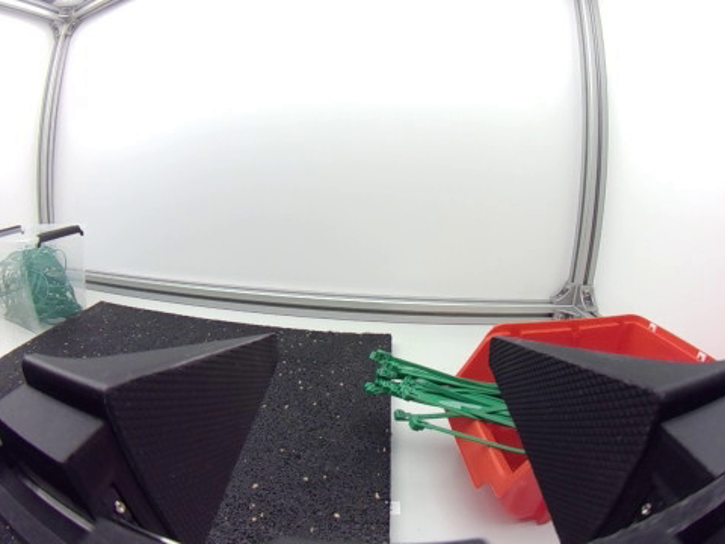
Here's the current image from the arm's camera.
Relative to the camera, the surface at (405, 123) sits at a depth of 22 inches.
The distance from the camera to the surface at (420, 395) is 11 inches.
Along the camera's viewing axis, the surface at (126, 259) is 27 inches out.
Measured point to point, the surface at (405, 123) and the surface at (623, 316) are 18 inches apart.
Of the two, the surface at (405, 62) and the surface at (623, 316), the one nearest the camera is the surface at (623, 316).
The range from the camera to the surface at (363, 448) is 11 inches.
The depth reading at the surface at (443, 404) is 10 inches.
